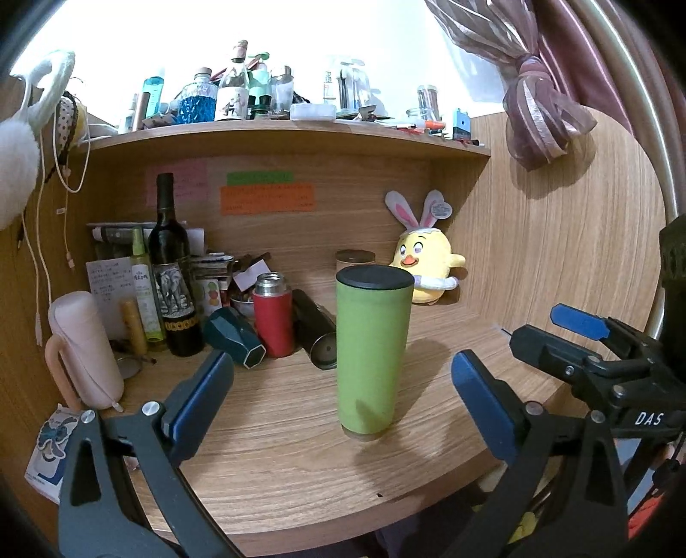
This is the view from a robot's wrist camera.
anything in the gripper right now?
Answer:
No, the jaws are open and empty.
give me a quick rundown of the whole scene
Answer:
A wide view of a wooden desk with a shelf above it, with open black gripper jaws with blue pads in the foreground. A green tumbler with a dark lid stands near the middle, with a red flask, dark bottles and a yellow plush with bunny ears behind it. The shelf holds a lot of small bottles and containers.
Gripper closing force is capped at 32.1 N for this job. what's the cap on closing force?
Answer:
32.1 N
How far from the camera would you say the green cup located at (371, 352) is, in millimeters? Roughly is fine.
Answer:
It's roughly 208 millimeters from the lens.
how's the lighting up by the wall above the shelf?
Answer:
Very bright, close to washed out.
